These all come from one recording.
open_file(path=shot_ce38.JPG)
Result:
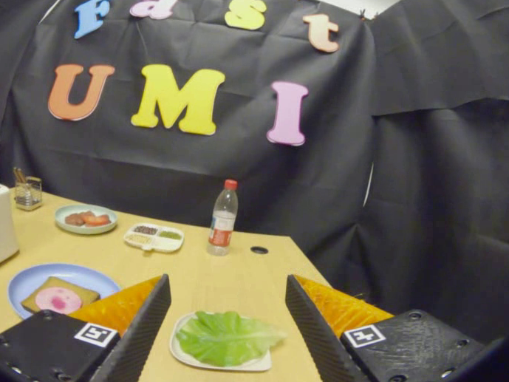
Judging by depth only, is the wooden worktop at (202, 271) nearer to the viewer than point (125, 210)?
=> Yes.
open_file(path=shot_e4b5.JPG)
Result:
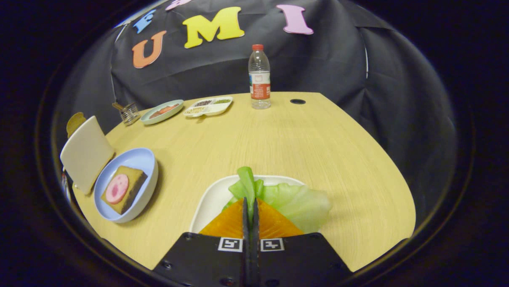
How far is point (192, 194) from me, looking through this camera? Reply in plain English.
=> In camera coordinates, point (192, 194) has a depth of 18.1 cm.
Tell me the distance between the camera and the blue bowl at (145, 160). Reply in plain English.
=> The blue bowl at (145, 160) has a depth from the camera of 22.8 cm.
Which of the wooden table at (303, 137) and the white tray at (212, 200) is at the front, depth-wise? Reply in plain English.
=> Comparing the wooden table at (303, 137) with the white tray at (212, 200), the nearer to the camera is the white tray.
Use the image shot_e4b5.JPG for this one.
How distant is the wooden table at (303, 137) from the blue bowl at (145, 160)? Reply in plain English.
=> The 3D distance between the blue bowl at (145, 160) and the wooden table at (303, 137) comes to 35.7 cm.
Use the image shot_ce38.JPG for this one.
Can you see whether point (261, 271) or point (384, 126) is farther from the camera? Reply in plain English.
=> Of point (261, 271) and point (384, 126), the one farther from the camera is point (384, 126).
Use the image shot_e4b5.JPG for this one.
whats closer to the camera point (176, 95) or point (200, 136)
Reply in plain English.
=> Measured from the camera, the closer of point (176, 95) and point (200, 136) is point (200, 136).
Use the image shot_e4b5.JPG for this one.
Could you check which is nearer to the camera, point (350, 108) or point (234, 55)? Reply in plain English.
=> Weighing point (350, 108) against point (234, 55) for camera distance, the nearer is point (234, 55).
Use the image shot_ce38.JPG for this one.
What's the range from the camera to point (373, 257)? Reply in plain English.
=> Point (373, 257) lies at roughly 84.2 cm from the camera.
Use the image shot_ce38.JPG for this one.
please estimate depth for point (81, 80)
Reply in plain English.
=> Looking through the camera, point (81, 80) is about 74.1 cm away.
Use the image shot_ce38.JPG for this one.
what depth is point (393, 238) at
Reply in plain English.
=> The photo places point (393, 238) at a depth of 76.8 cm.
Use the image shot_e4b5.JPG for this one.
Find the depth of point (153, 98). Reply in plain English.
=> From where the picture was taken, point (153, 98) is about 70.0 cm away.
